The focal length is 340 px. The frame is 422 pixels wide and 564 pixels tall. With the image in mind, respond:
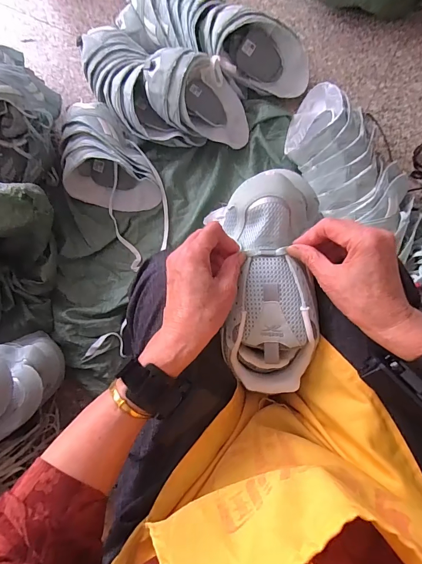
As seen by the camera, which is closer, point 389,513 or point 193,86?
point 389,513

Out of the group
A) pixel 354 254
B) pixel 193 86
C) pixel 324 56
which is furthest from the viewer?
pixel 324 56

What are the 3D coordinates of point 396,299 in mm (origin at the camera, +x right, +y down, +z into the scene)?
(169, 16, 306)

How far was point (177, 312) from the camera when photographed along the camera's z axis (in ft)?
1.012

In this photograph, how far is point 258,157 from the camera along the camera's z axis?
0.842m

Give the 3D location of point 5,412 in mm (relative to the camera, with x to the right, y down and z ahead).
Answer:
(-344, 218, 564)

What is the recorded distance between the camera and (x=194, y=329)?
0.302 m

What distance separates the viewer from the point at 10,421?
58.1 cm

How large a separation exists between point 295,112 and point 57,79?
68.6cm

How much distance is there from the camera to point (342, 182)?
2.286ft

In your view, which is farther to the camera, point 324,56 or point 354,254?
point 324,56

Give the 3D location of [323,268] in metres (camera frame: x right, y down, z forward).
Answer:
(0.115, -0.013, 0.343)

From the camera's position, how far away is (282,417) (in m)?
0.384

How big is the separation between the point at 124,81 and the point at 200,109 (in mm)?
184

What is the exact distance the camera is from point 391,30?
0.913 meters

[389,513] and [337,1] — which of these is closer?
[389,513]

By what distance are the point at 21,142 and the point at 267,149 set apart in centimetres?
57.8

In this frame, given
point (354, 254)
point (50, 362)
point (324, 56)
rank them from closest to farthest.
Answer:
point (354, 254)
point (50, 362)
point (324, 56)

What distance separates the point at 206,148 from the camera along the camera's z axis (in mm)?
855

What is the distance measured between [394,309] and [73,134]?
791mm

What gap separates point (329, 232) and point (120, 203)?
66.3 cm

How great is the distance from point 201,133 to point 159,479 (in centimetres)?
72.7

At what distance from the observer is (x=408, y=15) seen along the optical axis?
91.3cm
